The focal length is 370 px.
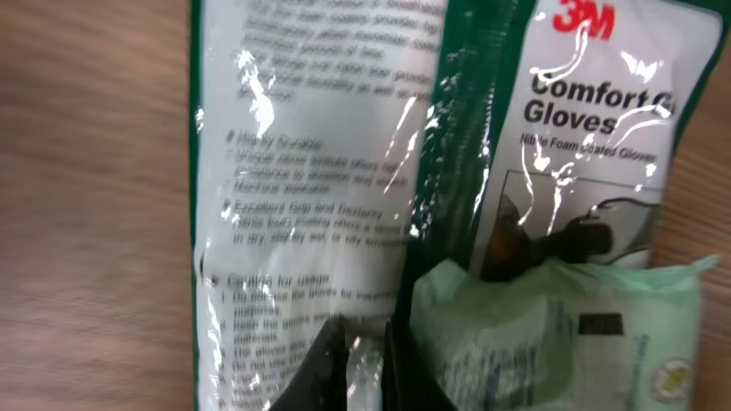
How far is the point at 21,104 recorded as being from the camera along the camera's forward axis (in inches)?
3.33

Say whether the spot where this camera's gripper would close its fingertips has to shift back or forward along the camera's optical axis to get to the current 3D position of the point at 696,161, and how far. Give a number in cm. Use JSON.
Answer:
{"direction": "forward", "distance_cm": 2.6}

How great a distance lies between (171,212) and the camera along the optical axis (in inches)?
3.78

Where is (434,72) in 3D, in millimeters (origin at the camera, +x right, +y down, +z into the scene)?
(17, -33, 92)

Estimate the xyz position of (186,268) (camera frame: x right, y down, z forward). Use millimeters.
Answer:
(-49, 17, 100)

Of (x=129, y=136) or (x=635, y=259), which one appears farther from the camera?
(x=635, y=259)

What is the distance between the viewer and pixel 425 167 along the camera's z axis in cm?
9.8

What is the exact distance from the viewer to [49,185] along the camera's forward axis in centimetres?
8.9

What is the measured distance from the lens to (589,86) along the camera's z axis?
9.7cm

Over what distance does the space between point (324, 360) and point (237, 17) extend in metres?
0.079

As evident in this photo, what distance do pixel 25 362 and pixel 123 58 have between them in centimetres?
8.5

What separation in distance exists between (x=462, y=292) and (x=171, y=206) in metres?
0.083

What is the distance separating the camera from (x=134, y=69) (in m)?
0.087

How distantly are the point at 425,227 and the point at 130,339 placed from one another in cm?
8.7

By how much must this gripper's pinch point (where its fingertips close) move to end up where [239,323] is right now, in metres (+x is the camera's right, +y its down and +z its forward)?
(-0.033, -0.003, 0.002)

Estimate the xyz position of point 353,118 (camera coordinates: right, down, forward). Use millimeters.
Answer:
(-3, -22, 92)

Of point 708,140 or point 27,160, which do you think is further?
point 708,140

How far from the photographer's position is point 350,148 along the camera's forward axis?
9.4cm

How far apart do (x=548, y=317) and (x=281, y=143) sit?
3.44 inches

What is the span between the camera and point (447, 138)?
0.320ft

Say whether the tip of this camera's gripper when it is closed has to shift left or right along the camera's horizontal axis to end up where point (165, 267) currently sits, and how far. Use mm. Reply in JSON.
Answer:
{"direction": "left", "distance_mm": 53}

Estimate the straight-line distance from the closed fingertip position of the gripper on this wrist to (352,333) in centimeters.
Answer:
0.5

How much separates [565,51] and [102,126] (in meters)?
0.117

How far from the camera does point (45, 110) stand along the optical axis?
86 mm
